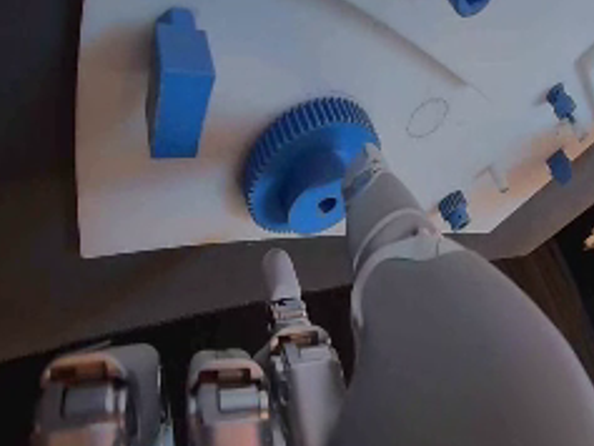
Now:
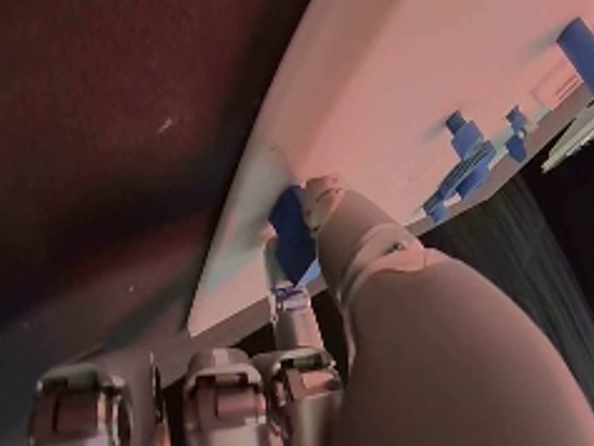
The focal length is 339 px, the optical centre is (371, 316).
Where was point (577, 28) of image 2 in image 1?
out of view
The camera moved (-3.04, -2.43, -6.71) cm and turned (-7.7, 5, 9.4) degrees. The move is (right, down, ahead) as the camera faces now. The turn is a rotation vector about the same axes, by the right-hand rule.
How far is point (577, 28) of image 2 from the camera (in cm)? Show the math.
Match in image 1: out of view, so can't triangulate
Estimated depth ≈ 11.6 cm
